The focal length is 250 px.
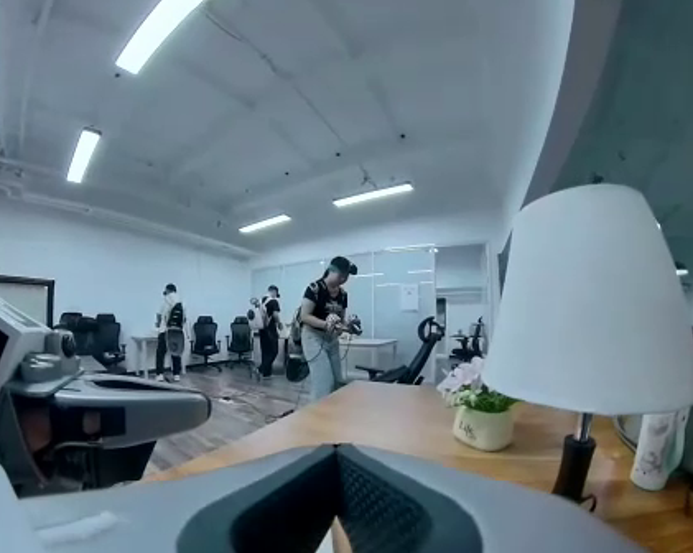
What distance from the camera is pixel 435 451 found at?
1.264 ft

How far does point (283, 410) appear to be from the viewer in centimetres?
252.6

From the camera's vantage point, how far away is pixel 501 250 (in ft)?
11.882

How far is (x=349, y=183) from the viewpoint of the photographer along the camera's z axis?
174.51 inches

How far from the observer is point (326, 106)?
9.371 ft

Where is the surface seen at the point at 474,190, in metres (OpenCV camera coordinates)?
(2.110, -1.483, 3.884)

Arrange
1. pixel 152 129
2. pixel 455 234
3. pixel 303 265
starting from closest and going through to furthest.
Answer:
pixel 152 129 → pixel 455 234 → pixel 303 265

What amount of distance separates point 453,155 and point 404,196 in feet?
3.584

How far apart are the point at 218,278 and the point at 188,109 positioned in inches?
132.39

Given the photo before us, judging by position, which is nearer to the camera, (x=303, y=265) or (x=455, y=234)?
(x=455, y=234)

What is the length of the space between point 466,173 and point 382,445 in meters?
4.443

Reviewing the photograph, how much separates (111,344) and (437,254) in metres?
5.676

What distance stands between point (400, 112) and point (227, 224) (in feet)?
12.960

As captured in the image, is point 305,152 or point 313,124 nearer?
point 313,124

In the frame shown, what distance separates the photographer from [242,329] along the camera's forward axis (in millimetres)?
4989

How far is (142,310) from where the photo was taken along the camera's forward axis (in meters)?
3.607

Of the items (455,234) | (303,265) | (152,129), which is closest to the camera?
(152,129)

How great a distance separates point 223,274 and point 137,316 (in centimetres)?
199.3

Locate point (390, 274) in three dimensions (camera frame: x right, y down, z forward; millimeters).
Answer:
(765, -51, 4273)

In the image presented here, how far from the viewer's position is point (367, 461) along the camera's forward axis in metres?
0.078

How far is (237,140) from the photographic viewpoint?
326.6 cm

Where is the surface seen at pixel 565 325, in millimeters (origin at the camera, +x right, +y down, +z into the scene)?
(148, 27, 135)

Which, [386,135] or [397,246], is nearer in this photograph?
[386,135]
